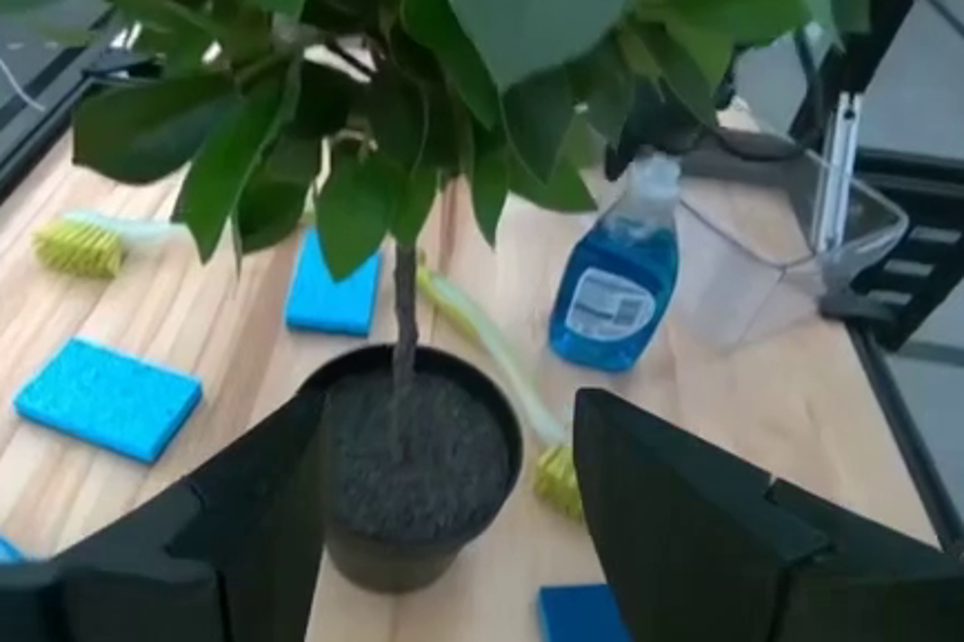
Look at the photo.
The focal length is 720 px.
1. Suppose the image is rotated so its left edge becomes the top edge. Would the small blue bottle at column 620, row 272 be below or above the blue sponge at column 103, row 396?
below
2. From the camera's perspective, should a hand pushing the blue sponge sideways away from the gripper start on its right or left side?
right
